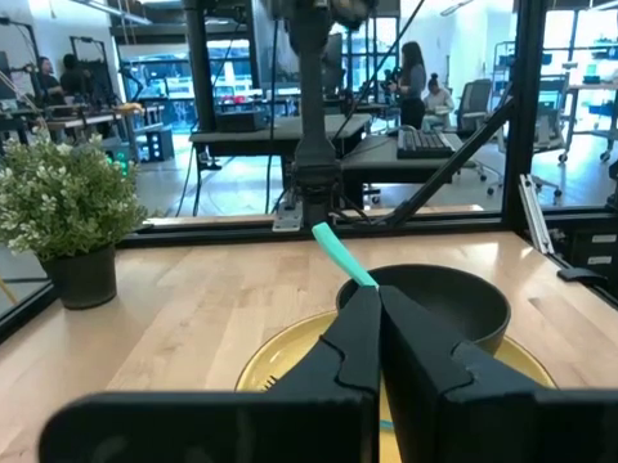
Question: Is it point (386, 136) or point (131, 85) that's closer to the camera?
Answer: Looks like point (386, 136).

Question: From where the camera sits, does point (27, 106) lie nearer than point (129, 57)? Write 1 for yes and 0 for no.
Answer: 1

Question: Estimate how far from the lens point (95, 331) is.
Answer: 0.51 meters.

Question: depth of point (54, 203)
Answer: Close to 0.47 meters.

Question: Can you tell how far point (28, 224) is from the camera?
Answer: It's 0.47 meters away.

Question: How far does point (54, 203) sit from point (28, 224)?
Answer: About 0.03 meters, straight-line.

